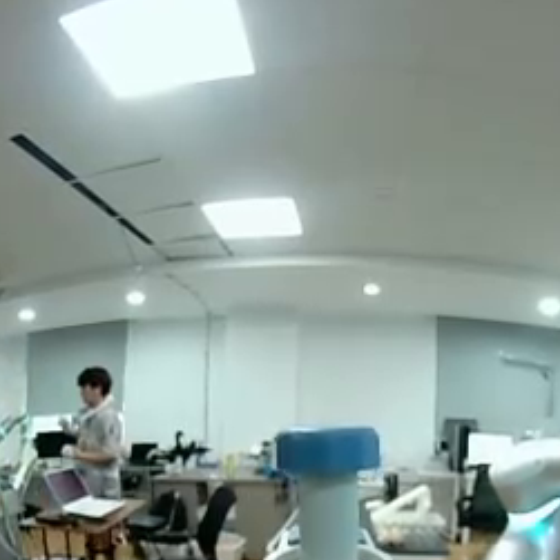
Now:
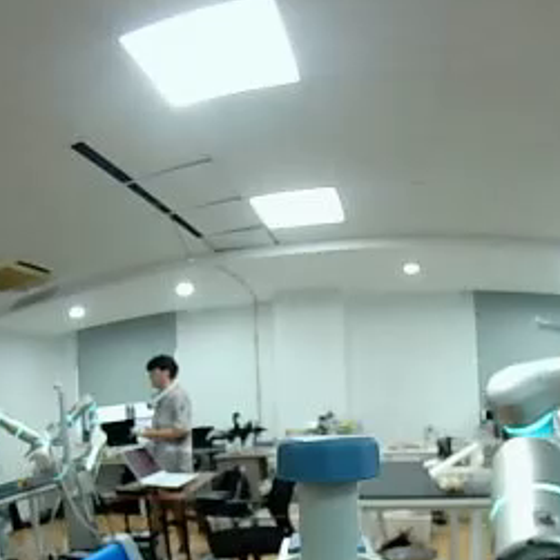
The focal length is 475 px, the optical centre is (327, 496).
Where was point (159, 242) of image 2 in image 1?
[107, 246]
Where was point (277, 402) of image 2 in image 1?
[224, 422]
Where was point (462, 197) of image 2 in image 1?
[431, 216]
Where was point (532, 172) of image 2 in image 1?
[508, 193]
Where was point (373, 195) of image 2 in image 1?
[333, 208]
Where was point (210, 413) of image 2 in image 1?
[155, 429]
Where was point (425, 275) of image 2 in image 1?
[385, 297]
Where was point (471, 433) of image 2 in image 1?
[422, 464]
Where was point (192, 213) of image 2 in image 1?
[141, 217]
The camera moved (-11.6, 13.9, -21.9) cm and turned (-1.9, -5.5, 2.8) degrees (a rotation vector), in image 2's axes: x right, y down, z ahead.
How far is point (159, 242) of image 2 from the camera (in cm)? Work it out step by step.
In image 1: (107, 246)
Lens distortion: too large to triangulate
Estimated depth ≈ 330.4 cm
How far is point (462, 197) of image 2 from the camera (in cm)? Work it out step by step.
In image 1: (431, 216)
Lens distortion: too large to triangulate
Estimated depth ≈ 277.8 cm
